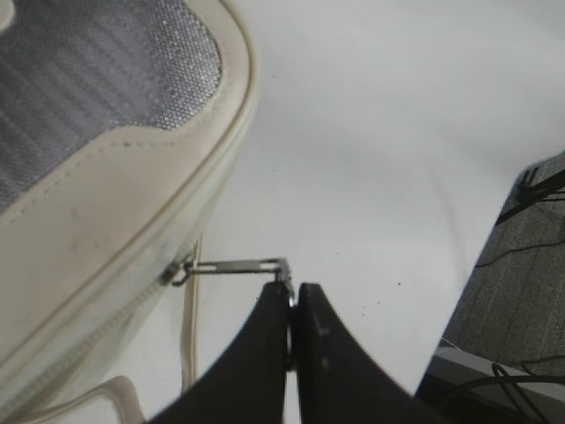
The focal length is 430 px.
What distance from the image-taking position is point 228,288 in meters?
0.248

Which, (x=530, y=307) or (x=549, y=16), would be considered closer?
(x=549, y=16)

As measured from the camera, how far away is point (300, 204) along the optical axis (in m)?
0.277

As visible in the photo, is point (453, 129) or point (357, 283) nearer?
point (357, 283)

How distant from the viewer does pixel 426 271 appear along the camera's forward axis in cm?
27.5

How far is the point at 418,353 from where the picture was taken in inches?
10.00

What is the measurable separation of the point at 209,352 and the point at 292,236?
82mm

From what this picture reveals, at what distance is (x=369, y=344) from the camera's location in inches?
9.86

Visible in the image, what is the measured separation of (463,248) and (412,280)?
0.147ft

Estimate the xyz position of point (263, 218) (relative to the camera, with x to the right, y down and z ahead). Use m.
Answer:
(-0.012, 0.013, 0.268)

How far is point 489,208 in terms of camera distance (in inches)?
11.95

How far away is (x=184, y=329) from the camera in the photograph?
234mm

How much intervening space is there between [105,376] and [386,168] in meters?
0.210

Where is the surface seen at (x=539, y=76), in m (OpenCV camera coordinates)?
(0.215, -0.101, 0.366)

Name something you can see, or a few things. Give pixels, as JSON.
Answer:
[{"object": "zipper", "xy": [231, 266]}]

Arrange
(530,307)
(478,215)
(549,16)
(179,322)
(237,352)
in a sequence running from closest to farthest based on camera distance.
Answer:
(237,352), (179,322), (478,215), (549,16), (530,307)

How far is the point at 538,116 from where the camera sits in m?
0.348

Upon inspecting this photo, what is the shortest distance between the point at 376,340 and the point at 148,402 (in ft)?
0.416
